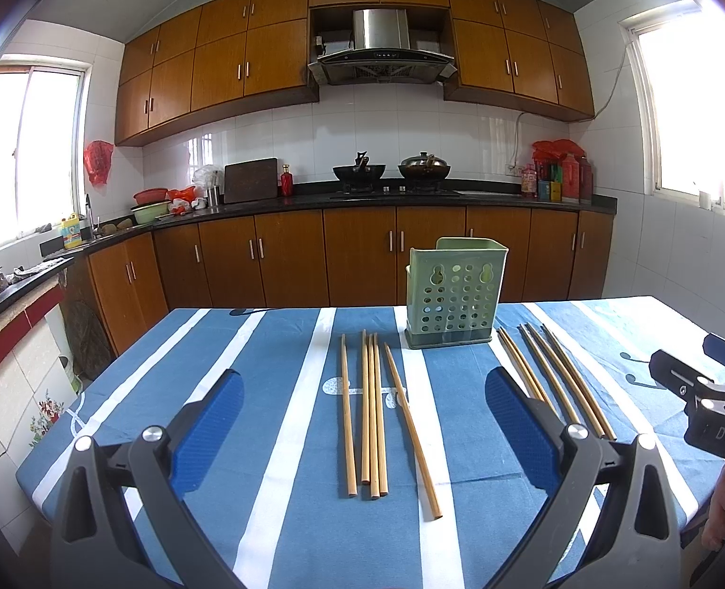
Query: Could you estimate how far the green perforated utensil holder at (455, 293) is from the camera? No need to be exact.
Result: 0.4 m
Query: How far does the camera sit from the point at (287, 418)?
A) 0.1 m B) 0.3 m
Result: B
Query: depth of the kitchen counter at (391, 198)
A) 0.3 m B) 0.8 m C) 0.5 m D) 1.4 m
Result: D
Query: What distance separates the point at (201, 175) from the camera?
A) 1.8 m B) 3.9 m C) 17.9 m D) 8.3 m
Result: A
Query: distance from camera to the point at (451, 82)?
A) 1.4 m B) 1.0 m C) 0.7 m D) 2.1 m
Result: A
